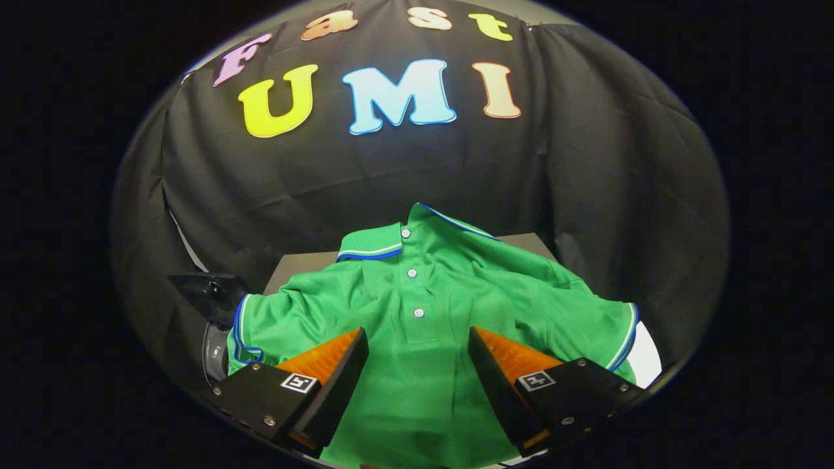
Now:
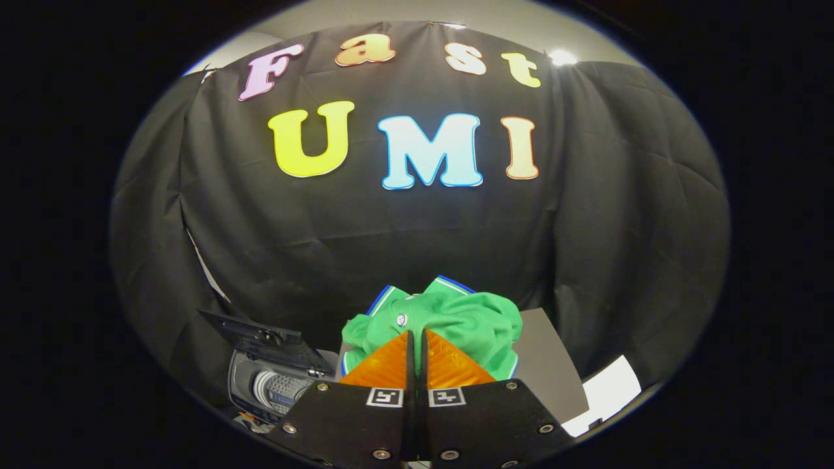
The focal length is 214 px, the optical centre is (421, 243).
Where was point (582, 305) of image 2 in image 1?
[587, 257]
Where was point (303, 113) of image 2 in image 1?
[270, 82]
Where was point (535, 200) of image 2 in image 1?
[522, 142]
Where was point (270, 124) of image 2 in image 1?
[239, 97]
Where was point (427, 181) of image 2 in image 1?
[396, 121]
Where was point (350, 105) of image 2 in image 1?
[314, 67]
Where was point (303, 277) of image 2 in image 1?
[279, 239]
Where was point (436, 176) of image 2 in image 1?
[405, 115]
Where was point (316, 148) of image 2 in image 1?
[282, 109]
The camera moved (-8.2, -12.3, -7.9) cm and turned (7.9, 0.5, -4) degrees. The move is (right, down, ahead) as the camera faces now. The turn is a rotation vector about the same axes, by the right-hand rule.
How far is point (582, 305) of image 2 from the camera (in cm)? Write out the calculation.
Match in image 1: (587, 257)
Lens distortion: too large to triangulate
Depth ≈ 73.6 cm
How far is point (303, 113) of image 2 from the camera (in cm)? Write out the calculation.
Match in image 1: (270, 82)
Lens distortion: too large to triangulate
Depth ≈ 53.2 cm
